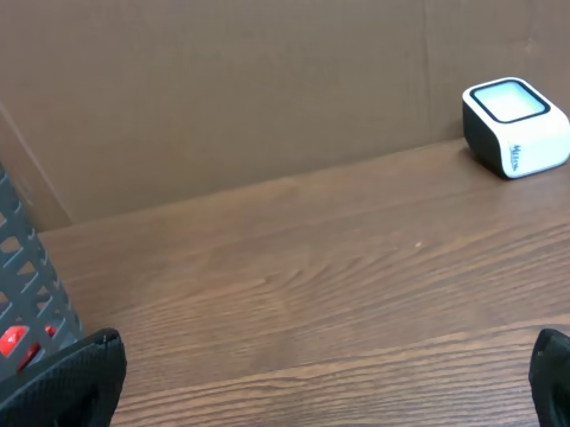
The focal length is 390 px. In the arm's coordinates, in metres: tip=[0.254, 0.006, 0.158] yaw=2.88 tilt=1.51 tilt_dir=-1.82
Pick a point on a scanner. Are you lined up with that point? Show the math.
Scanner: at (515, 127)
Going straight down, the gripper lands: below the picture
Offset right in the picture ≈ 0.206 m
Offset up in the picture ≈ 0.369 m
Picture right, in the arm's axes = (cos(yaw), sin(yaw)) = (cos(2.88), sin(2.88)) = (-0.966, 0.259)
Picture up, in the arm's axes = (-sin(yaw), cos(yaw)) = (-0.259, -0.966)
Move = offset right × picture right + offset up × picture up = 0.206 × (-0.966, 0.259) + 0.369 × (-0.259, -0.966) = (-0.295, -0.303) m
Goal = tip + move = (0.254, 0.006) + (-0.295, -0.303) = (-0.041, -0.297) m
Distance to move = √((-0.295)² + (-0.303)²) = 0.423 m
Lined up (within 0.02 m)? 0.423 ≥ 0.02, so no
